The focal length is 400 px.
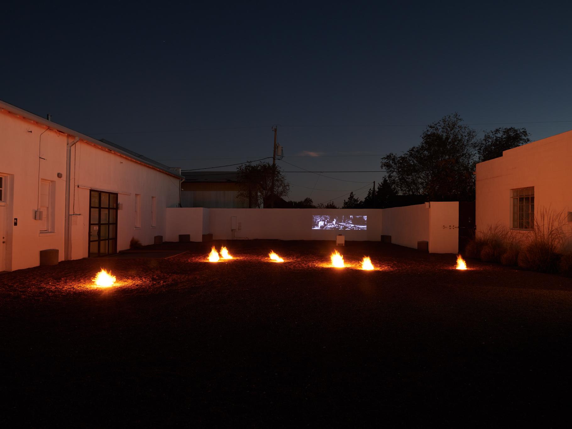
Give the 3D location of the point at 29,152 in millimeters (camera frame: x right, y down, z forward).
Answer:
(-6750, -1626, 10331)

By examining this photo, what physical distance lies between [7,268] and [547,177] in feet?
50.5

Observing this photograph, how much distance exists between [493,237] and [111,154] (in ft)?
47.7

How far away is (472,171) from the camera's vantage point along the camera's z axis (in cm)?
2532

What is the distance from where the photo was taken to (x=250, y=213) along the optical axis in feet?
80.8

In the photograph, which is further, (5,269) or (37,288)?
(5,269)

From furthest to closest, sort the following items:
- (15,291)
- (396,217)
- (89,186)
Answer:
(396,217) > (89,186) > (15,291)

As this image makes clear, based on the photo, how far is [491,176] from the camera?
1524 centimetres

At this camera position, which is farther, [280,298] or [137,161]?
[137,161]

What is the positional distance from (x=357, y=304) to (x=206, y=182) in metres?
28.7

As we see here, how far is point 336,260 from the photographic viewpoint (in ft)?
41.0

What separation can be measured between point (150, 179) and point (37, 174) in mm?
8628

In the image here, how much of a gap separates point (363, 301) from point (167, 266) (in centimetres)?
678

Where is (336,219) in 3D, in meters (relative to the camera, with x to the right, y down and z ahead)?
(3.16, 0.33, 24.74)

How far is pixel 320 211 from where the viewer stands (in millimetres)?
24823

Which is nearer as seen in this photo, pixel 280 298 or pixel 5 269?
pixel 280 298

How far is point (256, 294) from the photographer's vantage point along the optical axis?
749cm

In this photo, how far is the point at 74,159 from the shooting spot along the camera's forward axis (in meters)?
12.3

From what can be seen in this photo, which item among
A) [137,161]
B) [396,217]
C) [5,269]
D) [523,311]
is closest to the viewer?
[523,311]

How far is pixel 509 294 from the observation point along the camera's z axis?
763 centimetres

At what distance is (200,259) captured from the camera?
13.8m

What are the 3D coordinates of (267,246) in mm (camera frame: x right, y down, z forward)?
(-905, 1575, 19444)

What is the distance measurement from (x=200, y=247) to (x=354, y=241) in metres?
9.84
